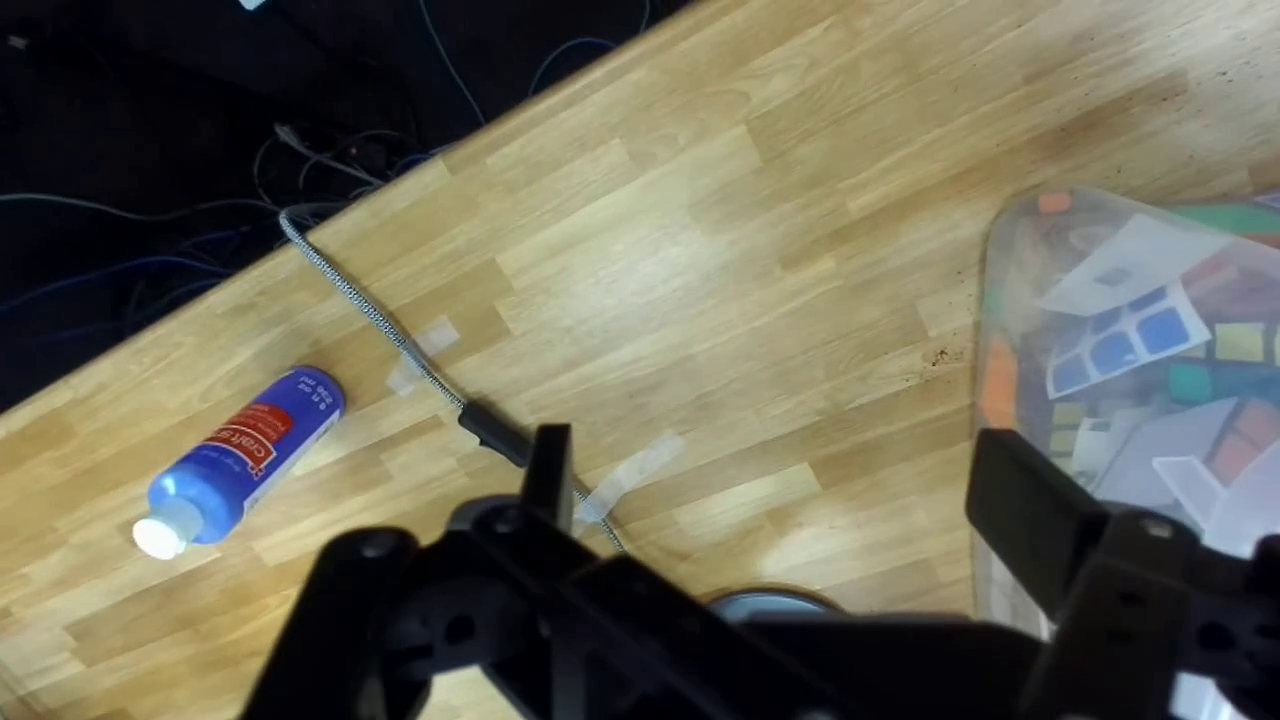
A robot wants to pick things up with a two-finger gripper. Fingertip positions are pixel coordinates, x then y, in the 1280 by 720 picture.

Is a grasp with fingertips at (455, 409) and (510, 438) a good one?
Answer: No

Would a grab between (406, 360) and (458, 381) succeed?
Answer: No

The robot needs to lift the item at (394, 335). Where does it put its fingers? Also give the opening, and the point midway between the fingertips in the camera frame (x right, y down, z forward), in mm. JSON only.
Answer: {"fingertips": [[415, 386], [449, 355]], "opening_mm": 39, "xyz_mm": [-146, 5, 514]}

